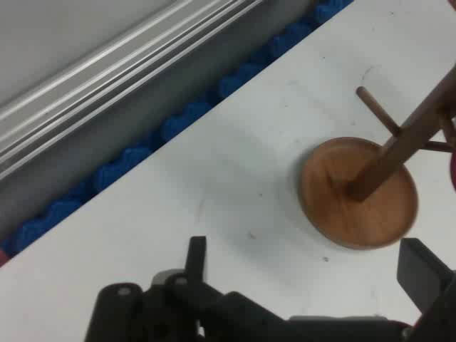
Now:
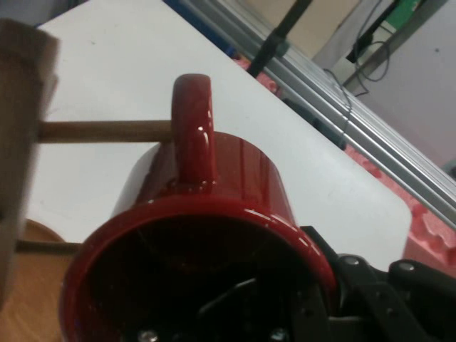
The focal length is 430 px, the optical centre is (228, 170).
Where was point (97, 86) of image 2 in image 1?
[401, 43]
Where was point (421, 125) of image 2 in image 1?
out of view
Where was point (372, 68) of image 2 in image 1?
out of view
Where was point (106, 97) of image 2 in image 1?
[408, 51]
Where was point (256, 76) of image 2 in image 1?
out of view
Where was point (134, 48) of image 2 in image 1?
[423, 10]
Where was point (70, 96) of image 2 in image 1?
[382, 51]
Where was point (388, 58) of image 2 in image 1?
out of view
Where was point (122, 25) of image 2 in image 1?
out of view
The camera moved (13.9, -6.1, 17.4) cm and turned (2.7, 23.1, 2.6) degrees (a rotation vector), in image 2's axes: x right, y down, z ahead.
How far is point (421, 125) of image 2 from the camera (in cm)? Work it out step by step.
Same point in image 1: out of view, so can't triangulate
Depth ≈ 108.9 cm
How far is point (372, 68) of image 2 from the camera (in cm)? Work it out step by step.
Same point in image 1: out of view, so can't triangulate
Depth ≈ 110.5 cm
